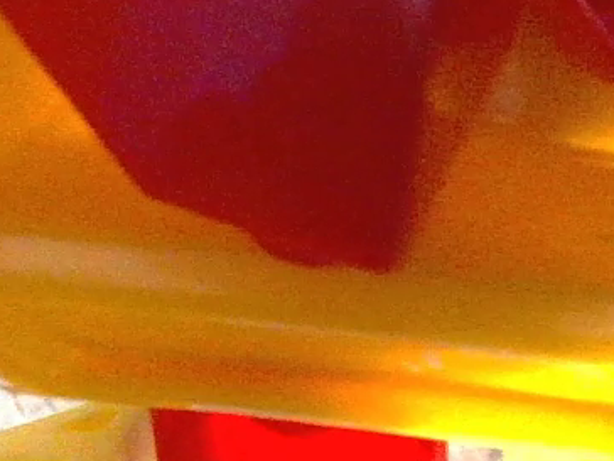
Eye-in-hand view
The up/down move of the end effector in its own frame that lines it up with the small yellow plastic bin at x=292, y=330 is 4.1 cm up.
Seen from the wrist camera, the small yellow plastic bin at x=292, y=330 is offset from the fingertips by 0.4 cm to the left.
The camera sees the small yellow plastic bin at x=292, y=330 at a depth of 4.8 cm.
